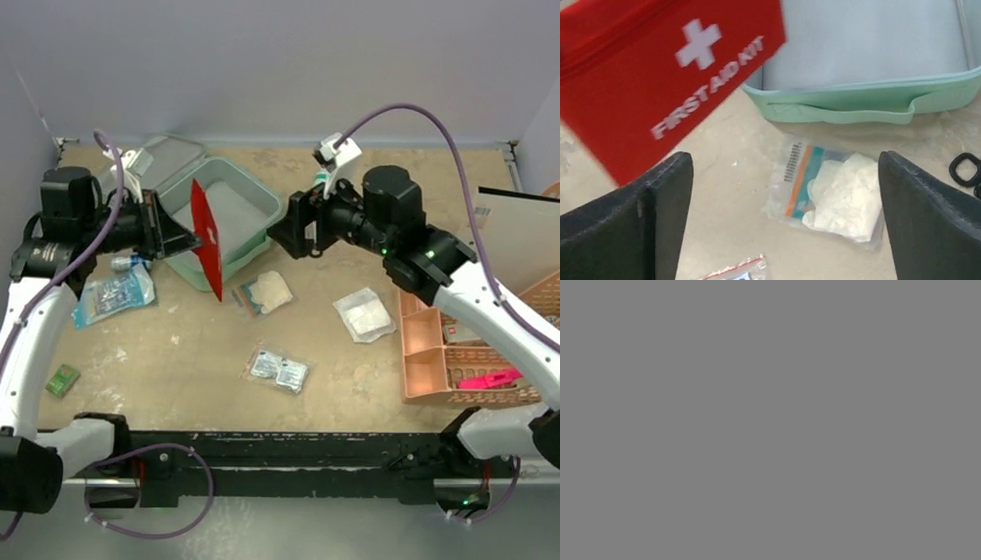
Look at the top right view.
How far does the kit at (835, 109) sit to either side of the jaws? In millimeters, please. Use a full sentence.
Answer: I need to move sideways to line up with the kit at (835, 109), and the move is 48 mm right.
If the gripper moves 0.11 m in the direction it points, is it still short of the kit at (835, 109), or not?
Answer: yes
